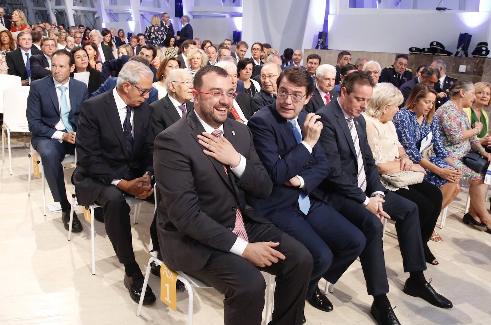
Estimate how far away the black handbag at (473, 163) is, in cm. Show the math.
Edges: (463, 157), (486, 171)
True span ≈ 26.3 cm
Span in the image = √((486 - 463)² + (171 - 157)²) = 27 px
Focal length ≈ 410 px
Distance from the camera = focal length × true span / span in the image = 410 × 26.3 / 27 = 399.4 cm
